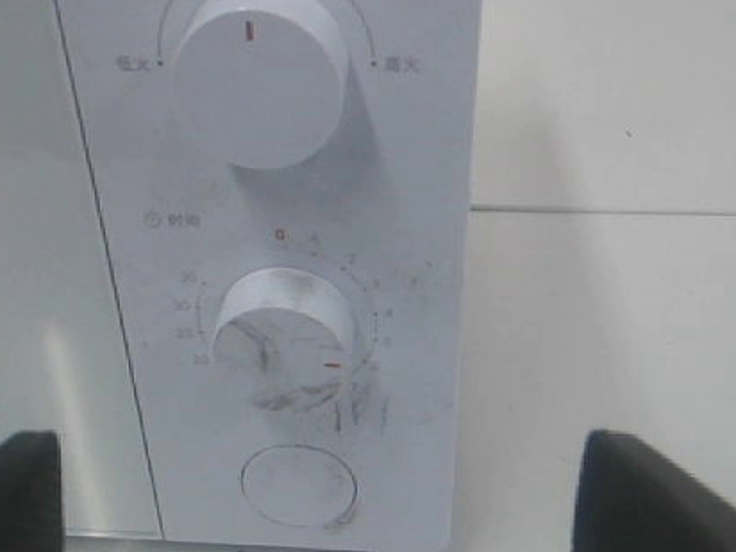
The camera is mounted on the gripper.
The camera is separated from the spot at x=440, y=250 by 8.8 in.
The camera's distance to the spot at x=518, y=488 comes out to 13.3 in.
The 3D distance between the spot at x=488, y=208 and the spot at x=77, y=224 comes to 12.6 in.
